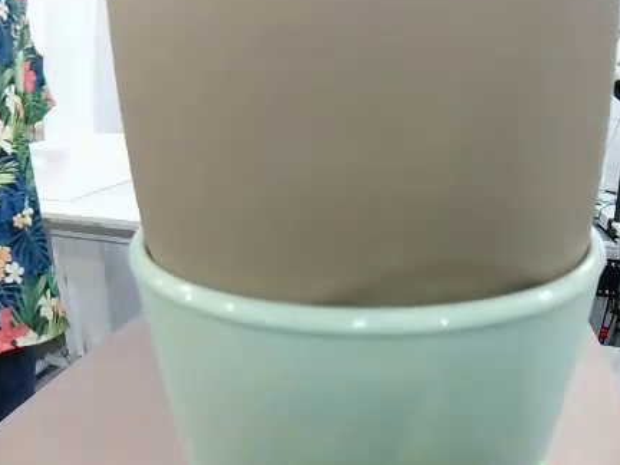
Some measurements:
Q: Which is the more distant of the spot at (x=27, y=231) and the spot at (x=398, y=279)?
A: spot at (x=27, y=231)
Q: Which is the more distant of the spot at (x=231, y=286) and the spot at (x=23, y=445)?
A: spot at (x=23, y=445)
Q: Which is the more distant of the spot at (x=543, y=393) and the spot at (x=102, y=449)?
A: spot at (x=102, y=449)
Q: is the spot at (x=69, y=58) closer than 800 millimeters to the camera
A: nope
